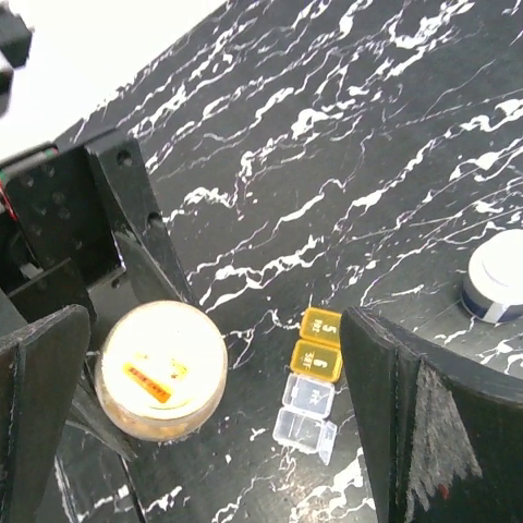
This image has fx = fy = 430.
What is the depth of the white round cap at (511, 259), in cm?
29.2
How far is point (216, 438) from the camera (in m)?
0.391
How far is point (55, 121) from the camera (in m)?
0.643
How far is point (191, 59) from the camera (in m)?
0.582
